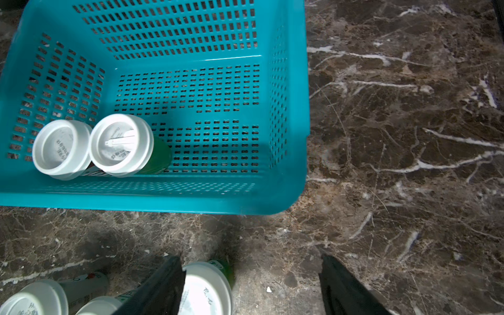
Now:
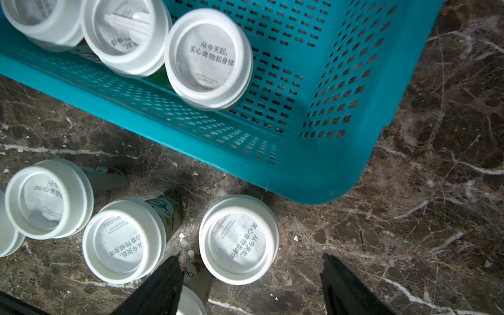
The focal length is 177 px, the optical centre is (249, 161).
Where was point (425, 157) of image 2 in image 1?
[351, 176]
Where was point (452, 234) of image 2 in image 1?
[408, 236]
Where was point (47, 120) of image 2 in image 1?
[40, 246]
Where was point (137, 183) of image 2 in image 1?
[116, 280]
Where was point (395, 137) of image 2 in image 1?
[320, 167]
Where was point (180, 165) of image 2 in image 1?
[151, 250]
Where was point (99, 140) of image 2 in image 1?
[82, 250]
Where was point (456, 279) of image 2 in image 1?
[437, 283]
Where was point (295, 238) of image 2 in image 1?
[268, 289]
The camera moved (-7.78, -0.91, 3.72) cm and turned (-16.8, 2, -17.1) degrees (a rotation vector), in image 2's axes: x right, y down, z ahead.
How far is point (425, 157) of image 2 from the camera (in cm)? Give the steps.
Same point in image 1: (351, 176)
Lens distortion: small
With the camera's turn undone = (351, 176) rotated by (16.8, -2, 17.1) degrees = (341, 153)
Disparity in x = 341 − 425 = -84 px
Pixels from centre = 341 − 249 = 92 px
Depth = (focal length × move right − pixels from centre × move ahead) / disparity = (177 × (-7.78) − 92 × 3.72) / (-84) = (-1377.06 − 342.24) / (-84) = -1719.3 / (-84) = 20.5 cm
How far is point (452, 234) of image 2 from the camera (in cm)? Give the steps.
Same point in image 1: (408, 236)
Lens distortion: small, but non-square pixels can throw off triangulation
Depth by eye ≈ 20.9 cm
